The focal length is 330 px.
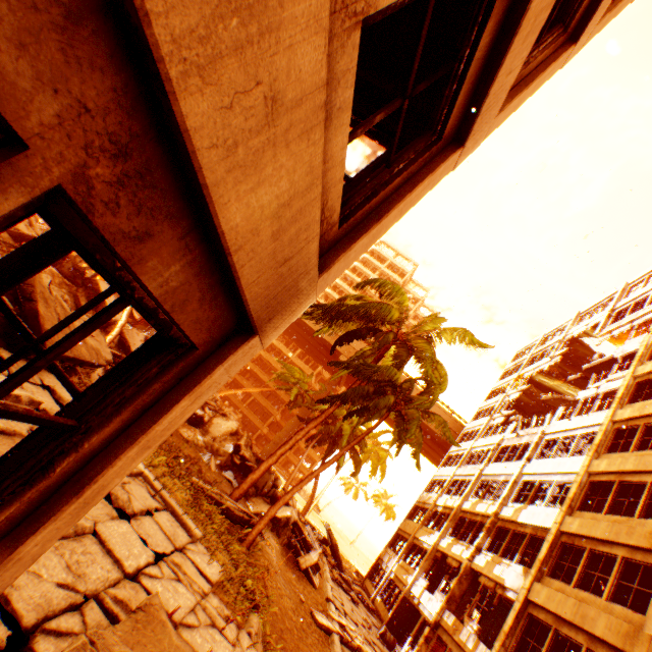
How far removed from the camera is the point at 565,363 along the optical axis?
31.5m

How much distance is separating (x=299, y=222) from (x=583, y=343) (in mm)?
35427

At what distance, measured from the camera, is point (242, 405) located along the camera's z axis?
180 feet

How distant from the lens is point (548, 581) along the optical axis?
12523 millimetres

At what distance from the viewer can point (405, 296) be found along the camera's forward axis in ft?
45.2

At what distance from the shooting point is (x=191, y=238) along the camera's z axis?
1.51m

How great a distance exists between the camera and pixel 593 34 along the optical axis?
16.5ft

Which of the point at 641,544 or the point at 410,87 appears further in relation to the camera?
the point at 641,544

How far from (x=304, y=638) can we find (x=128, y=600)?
841cm

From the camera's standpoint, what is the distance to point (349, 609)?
1670 cm

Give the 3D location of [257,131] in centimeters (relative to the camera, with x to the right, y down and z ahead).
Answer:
(-26, -74, 124)

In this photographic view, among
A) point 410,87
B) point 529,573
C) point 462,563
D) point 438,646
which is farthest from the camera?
point 462,563

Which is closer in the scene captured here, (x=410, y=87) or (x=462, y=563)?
(x=410, y=87)

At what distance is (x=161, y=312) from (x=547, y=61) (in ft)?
18.8

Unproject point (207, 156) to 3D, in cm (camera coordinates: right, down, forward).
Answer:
(-41, -59, 114)

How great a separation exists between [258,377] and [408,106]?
185ft

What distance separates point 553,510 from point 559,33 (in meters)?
17.9

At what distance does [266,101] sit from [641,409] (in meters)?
20.2

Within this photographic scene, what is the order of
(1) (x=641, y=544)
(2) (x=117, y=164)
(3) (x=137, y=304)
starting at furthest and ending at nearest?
(1) (x=641, y=544) > (3) (x=137, y=304) > (2) (x=117, y=164)

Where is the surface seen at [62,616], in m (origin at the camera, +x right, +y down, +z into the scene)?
(-2.37, 2.61, 2.93)

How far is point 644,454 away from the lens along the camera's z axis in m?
12.9

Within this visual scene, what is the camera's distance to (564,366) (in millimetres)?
31766
